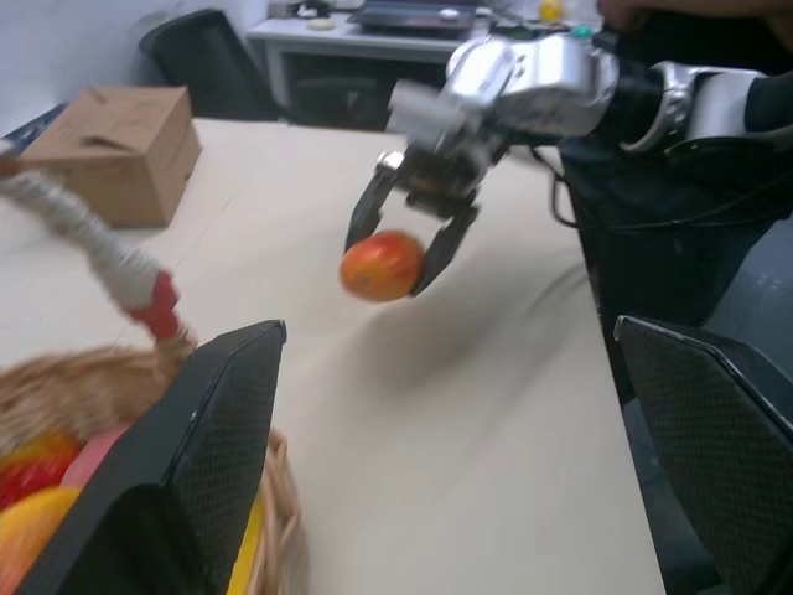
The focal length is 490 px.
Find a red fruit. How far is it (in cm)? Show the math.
Pixel: (381, 267)
Endpoints: (343, 257), (420, 273)
Size in the image = √((420 - 343)² + (273 - 257)²) = 79 px
Physical size ≈ 5.7 cm
Depth = focal length · physical size / size in the image = 490 · 5.7 / 79 = 35.4 cm
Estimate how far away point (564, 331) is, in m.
0.414
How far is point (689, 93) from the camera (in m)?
0.333
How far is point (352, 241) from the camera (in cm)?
37.4
